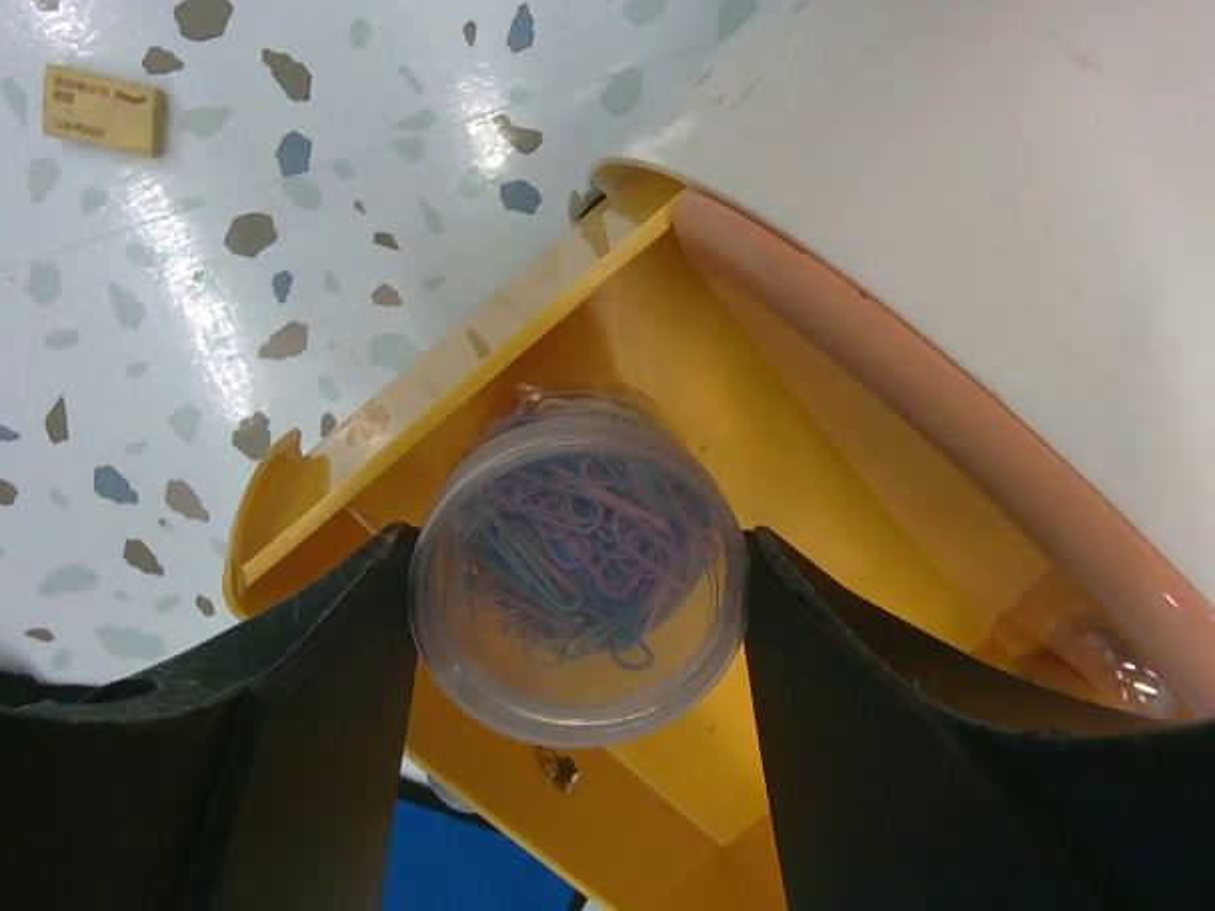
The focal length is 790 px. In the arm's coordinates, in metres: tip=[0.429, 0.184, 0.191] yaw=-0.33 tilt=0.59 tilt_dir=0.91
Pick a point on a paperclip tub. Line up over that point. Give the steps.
Paperclip tub: pixel (579, 553)
Where the gripper would land: (583, 537)
Offset right in the image: about -0.004 m
Offset up in the image: about 0.004 m
Image right, in the arm's axes = (cos(yaw), sin(yaw)) = (cos(-0.33), sin(-0.33)) = (0.946, -0.324)
Image up, in the arm's axes = (-sin(yaw), cos(yaw)) = (0.324, 0.946)
Move = offset right * image right + offset up * image up = -0.004 * (0.946, -0.324) + 0.004 * (0.324, 0.946) = (-0.002, 0.005) m
New position = tip + move = (0.429, 0.184) + (-0.002, 0.005) = (0.427, 0.189) m
Length of the move = sqrt((-0.002)^2 + 0.005^2) = 0.005 m
Lined up before moving (within 0.02 m)? 0.005 < 0.02, so yes
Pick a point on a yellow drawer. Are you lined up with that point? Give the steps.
Yellow drawer: pixel (875, 553)
Where the gripper would land: (583, 537)
Offset right in the image: about 0.114 m
Offset up in the image: about -0.052 m
Image right, in the arm's axes = (cos(yaw), sin(yaw)) = (cos(-0.33), sin(-0.33)) = (0.946, -0.324)
Image up, in the arm's axes = (-sin(yaw), cos(yaw)) = (0.324, 0.946)
Move = offset right * image right + offset up * image up = 0.114 * (0.946, -0.324) + (-0.052) * (0.324, 0.946) = (0.091, -0.086) m
New position = tip + move = (0.429, 0.184) + (0.091, -0.086) = (0.520, 0.098) m
Length of the move = sqrt(0.091^2 + (-0.086)^2) = 0.125 m
Lined up (within 0.02 m)? 0.125 >= 0.02, so no
